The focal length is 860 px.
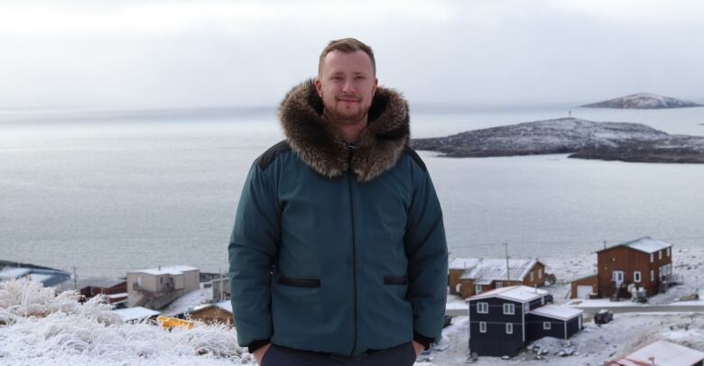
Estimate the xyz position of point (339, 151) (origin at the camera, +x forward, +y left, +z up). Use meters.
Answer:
(2.13, 0.03, 0.08)

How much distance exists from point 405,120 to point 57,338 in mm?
2484

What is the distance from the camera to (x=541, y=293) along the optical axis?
21.5 meters

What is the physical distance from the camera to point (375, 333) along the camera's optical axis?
214 cm

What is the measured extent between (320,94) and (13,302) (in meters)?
3.41

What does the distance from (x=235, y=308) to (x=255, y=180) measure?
0.32 meters

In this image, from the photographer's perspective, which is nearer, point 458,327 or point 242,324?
point 242,324

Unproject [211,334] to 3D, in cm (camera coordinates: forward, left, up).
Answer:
(459, 75, -82)

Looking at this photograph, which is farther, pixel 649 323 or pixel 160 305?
pixel 160 305

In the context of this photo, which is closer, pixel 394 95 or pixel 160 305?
pixel 394 95

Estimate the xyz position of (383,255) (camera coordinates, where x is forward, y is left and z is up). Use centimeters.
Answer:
(213, -8, -18)

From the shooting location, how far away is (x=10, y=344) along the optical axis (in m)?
3.97

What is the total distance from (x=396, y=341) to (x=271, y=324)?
32cm

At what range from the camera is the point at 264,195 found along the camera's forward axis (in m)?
2.11

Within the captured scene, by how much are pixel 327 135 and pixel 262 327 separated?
51 centimetres

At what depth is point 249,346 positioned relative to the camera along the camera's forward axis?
2156 mm

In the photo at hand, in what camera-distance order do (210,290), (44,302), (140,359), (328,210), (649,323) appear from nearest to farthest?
(328,210) → (140,359) → (44,302) → (649,323) → (210,290)

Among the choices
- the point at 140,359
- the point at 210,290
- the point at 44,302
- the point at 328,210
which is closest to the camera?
the point at 328,210

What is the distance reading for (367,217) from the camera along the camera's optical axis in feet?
6.94

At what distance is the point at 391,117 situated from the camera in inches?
88.1

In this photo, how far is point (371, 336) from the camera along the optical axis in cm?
213

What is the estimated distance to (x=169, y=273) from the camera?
27984mm

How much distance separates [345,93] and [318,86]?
0.13 metres
